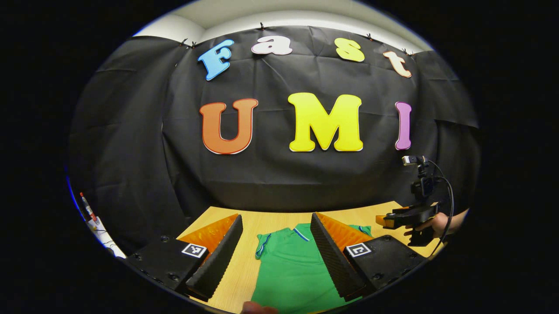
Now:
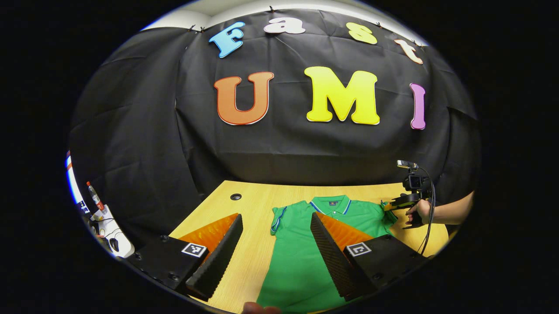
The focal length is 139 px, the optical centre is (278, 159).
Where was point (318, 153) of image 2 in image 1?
[301, 182]
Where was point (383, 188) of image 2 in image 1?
[368, 210]
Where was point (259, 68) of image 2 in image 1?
[244, 94]
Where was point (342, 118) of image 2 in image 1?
[325, 147]
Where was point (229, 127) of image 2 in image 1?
[213, 156]
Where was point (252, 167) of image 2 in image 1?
[236, 195]
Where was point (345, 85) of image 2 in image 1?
[328, 112]
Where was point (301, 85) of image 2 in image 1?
[284, 113]
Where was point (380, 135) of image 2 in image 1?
[363, 161]
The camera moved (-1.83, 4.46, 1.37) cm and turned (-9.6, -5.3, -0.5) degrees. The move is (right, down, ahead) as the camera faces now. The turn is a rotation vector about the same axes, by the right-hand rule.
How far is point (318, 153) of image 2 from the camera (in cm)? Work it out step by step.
Match in image 1: (301, 182)
Lens distortion: small
Corrected for the turn = (301, 182) rotated by (9.6, 5.3, 0.5) degrees = (314, 159)
Disparity in y = 159 - 153 = 6 px, too small to triangulate
Depth by eye ~ 59.9 cm
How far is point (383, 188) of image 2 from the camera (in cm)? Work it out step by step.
Match in image 1: (368, 210)
Lens distortion: too large to triangulate
Depth by eye ~ 55.6 cm
